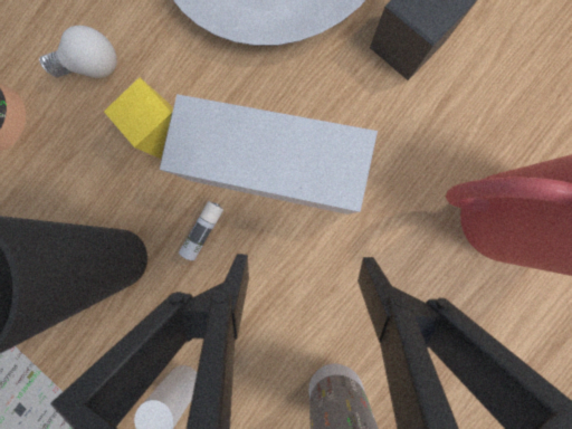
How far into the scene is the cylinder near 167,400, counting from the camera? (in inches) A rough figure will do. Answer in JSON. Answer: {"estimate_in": 7}
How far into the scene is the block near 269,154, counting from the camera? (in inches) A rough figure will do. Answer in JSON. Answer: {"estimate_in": 6}
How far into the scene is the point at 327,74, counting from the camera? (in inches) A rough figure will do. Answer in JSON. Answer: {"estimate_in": 8}
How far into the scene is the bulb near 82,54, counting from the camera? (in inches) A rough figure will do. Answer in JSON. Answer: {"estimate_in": 8}
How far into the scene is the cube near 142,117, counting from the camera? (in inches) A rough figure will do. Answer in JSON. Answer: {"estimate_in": 7}
